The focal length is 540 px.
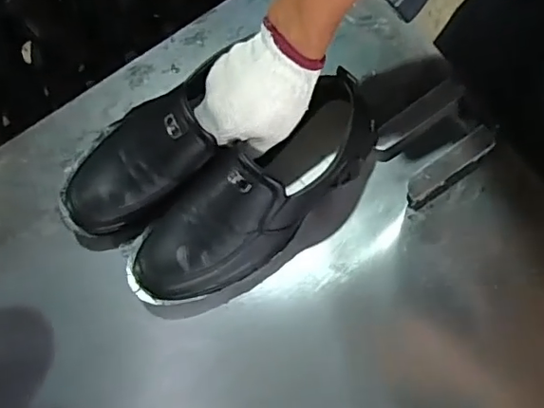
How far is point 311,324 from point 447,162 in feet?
0.724

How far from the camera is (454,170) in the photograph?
0.566 metres

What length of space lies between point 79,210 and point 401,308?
0.343 meters

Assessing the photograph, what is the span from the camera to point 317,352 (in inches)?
22.10

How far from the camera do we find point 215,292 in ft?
1.783

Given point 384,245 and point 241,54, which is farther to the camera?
point 384,245

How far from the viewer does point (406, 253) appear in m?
0.565

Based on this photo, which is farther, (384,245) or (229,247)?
(384,245)

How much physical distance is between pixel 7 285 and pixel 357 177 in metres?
0.381

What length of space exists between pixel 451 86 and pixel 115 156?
35.8 cm

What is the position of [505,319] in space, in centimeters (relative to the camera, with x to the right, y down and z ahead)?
(24.0, 11.9, 55.3)

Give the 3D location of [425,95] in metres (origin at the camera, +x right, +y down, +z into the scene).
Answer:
(0.165, -0.116, 0.579)

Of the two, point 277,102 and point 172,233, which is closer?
point 277,102

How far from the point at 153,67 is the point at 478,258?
1.359 ft

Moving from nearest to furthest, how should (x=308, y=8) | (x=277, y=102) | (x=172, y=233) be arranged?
(x=308, y=8) < (x=277, y=102) < (x=172, y=233)

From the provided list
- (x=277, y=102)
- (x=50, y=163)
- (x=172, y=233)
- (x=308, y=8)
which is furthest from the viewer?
(x=50, y=163)

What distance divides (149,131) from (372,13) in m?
0.295

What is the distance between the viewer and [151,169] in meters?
0.525

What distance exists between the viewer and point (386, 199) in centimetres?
57.8

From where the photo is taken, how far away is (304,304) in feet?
1.849

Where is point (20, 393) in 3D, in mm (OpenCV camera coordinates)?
(-251, 189, 537)

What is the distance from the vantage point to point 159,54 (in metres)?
0.624

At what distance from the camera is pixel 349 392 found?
555 millimetres
